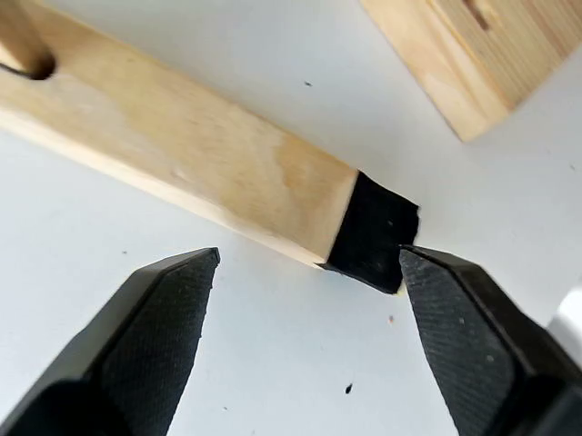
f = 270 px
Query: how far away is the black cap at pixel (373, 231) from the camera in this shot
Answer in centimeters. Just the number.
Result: 10.8
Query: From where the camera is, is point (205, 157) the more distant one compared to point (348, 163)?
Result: nope
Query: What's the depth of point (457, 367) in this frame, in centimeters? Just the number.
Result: 6.6
